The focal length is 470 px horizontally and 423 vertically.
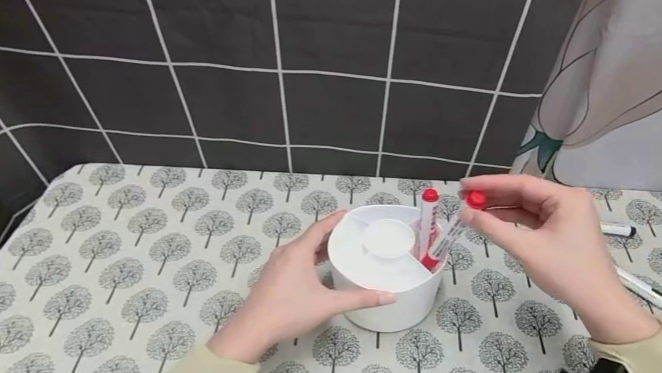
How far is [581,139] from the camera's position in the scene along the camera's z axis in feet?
1.868

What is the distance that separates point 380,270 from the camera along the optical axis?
0.434 metres

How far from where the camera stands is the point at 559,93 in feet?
1.833

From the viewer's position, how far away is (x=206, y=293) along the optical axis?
1.794ft

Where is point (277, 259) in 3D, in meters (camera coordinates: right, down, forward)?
(-0.048, 0.074, 0.429)

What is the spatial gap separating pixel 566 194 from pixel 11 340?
56.6 centimetres

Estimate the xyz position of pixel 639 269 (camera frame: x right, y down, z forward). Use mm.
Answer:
(373, 111, 531)

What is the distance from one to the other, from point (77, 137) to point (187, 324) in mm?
336

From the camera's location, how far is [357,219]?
47.5cm

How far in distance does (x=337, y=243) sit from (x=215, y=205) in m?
0.253

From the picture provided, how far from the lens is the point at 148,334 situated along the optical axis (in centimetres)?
51.4

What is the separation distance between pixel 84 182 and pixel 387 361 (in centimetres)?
49.4

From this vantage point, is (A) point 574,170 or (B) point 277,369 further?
(A) point 574,170

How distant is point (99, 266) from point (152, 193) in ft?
0.428

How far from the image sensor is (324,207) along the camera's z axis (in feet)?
2.097

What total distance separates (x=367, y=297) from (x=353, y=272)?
0.105ft

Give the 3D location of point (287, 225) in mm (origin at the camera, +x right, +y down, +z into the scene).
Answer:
(-55, 57, 619)

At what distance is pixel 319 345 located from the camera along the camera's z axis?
493mm

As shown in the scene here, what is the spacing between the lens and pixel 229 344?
1.243ft
